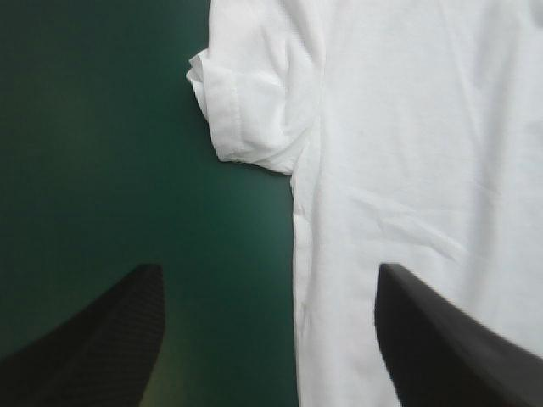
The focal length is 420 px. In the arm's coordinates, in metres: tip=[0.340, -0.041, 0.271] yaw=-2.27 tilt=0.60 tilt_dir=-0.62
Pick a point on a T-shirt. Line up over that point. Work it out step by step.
T-shirt: pixel (396, 109)
Where the gripper would land: (286, 286)
Gap right in the picture ≈ 0.090 m
Gap up in the picture ≈ 0.132 m
Picture right, in the arm's axes = (cos(yaw), sin(yaw)) = (cos(-2.27), sin(-2.27)) = (-0.644, -0.765)
Picture up, in the arm's axes = (-sin(yaw), cos(yaw)) = (0.765, -0.644)
Move = gap right × picture right + gap up × picture up = 0.090 × (-0.644, -0.765) + 0.132 × (0.765, -0.644) = (0.043, -0.154) m
New position = tip + move = (0.340, -0.041) + (0.043, -0.154) = (0.383, -0.195) m
Distance to move = √(0.043² + (-0.154)²) = 0.160 m
Already lined up (within 0.02 m)? 0.160 ≥ 0.02, so no
